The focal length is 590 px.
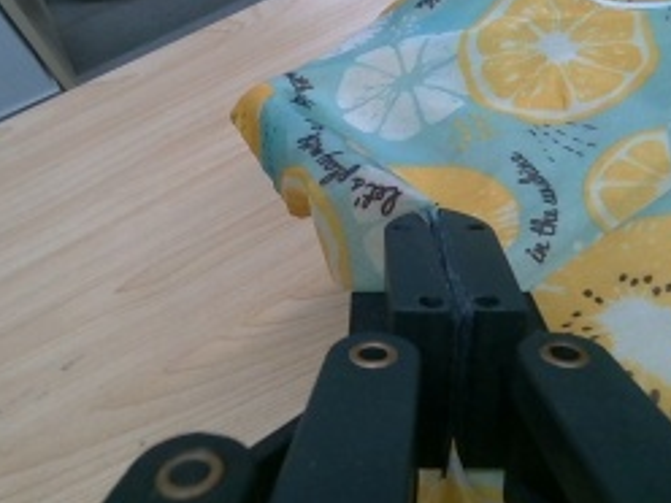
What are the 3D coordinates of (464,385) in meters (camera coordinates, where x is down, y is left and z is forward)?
(0.018, -0.018, 0.080)

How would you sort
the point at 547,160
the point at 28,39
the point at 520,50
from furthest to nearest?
the point at 28,39 > the point at 520,50 > the point at 547,160

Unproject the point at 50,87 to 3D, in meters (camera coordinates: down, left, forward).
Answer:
(-0.359, 0.622, 1.307)

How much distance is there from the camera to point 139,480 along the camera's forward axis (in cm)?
5.7

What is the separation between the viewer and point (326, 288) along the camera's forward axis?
27.1cm

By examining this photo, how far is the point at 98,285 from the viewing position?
30.1 centimetres

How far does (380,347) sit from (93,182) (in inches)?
12.35

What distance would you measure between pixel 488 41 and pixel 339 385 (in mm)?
120

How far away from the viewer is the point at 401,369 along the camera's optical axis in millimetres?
68

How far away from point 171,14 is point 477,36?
5.082ft

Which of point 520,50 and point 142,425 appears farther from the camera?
point 142,425

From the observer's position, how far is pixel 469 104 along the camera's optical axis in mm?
143

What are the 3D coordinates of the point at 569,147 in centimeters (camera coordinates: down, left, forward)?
(-2.3, -5.3, 12.8)

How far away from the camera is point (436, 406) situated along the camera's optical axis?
8.1 centimetres

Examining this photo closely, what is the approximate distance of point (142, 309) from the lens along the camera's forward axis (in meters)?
0.29

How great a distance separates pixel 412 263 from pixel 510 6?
104 mm

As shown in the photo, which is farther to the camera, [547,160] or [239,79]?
[239,79]

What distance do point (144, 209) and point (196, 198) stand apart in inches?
1.13

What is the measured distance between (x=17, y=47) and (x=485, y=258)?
138.1cm

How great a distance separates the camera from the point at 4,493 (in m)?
0.25

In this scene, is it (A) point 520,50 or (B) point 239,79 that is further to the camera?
(B) point 239,79

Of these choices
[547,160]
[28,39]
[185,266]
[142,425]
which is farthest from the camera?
[28,39]

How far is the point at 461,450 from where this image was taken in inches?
3.19
